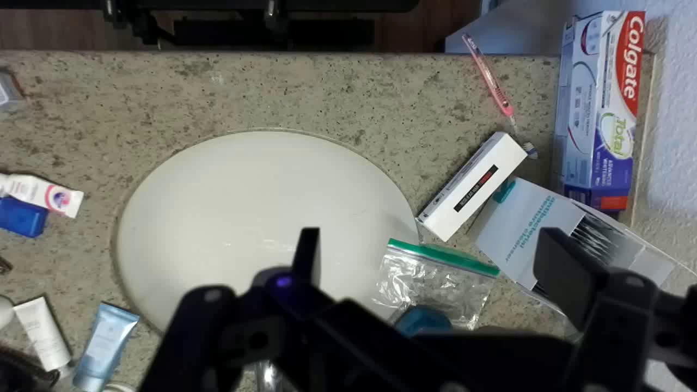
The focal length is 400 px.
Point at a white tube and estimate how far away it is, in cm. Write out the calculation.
Position in the image: (44, 333)
Edges: (28, 301), (61, 373)
Size in pixels = √((61 - 28)² + (373 - 301)²) = 79 px
Actual size ≈ 10.7 cm
Distance = focal length × actual size / size in pixels = 400 × 10.7 / 79 = 54.2 cm
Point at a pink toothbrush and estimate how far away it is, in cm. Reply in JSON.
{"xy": [490, 79], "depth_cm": 52.8}
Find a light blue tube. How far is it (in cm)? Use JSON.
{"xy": [106, 346], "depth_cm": 53.8}
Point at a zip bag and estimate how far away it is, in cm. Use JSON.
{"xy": [430, 277], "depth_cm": 58.2}
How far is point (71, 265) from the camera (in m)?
0.534
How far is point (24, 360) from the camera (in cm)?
54.3
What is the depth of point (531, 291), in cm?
40.4
